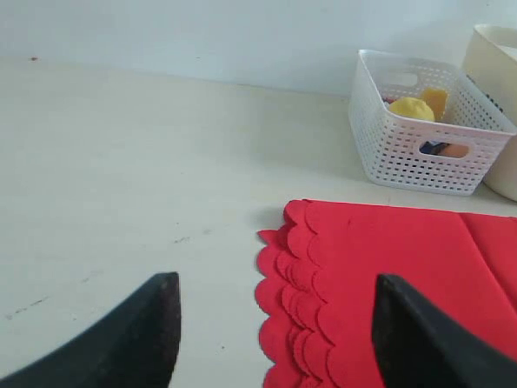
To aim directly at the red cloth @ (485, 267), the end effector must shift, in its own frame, down.
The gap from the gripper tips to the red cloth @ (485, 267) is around 0.336 metres.
